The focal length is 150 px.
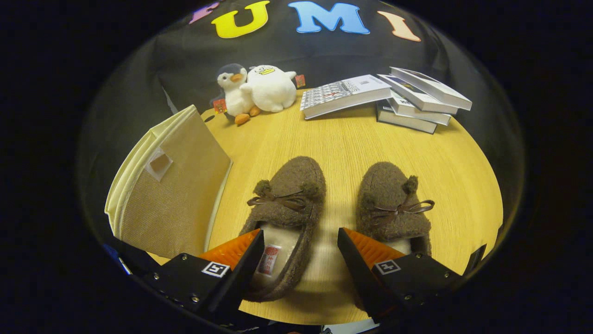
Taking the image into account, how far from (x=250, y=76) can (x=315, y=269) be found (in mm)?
561

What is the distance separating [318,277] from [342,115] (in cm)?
40.5

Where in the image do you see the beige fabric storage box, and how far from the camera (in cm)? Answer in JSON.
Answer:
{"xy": [171, 195], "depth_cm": 15.1}

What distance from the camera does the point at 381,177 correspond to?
0.544 feet

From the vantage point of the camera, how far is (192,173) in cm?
20.0

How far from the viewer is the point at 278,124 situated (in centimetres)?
39.5

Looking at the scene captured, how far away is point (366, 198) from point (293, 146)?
0.712 feet

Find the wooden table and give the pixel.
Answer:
(463, 185)

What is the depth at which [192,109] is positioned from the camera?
184 millimetres

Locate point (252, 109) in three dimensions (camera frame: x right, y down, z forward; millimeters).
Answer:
(-156, -237, 438)

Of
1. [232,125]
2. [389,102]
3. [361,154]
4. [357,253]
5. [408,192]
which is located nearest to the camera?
[357,253]

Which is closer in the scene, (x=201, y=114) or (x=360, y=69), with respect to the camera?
(x=360, y=69)

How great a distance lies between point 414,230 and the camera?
3.90 inches

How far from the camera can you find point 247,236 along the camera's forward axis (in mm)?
124

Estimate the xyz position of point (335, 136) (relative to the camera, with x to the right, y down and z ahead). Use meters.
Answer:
(0.078, -0.092, 0.323)

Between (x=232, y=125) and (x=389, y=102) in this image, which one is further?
(x=232, y=125)

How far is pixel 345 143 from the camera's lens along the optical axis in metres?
0.30

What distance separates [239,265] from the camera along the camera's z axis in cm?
7.7

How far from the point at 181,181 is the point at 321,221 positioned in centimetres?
22.1
